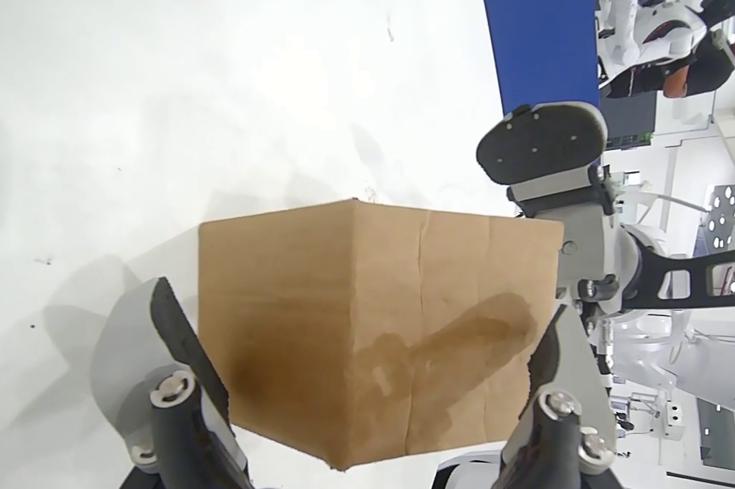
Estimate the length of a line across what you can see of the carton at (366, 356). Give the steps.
True size ≈ 7.7 cm
Edges: (355, 466), (383, 205)
Size in pixels = √((383 - 355)² + (466 - 205)²) = 262 px
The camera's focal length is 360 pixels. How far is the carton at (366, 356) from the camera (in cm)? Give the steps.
Depth = focal length · true size / size in pixels = 360 · 7.7 / 262 = 10.6 cm
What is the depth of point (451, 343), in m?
0.121
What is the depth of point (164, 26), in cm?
13.1
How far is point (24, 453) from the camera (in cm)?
10.1
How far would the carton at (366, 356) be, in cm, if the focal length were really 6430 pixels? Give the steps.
Depth = focal length · true size / size in pixels = 6430 · 7.7 / 262 = 189.0 cm
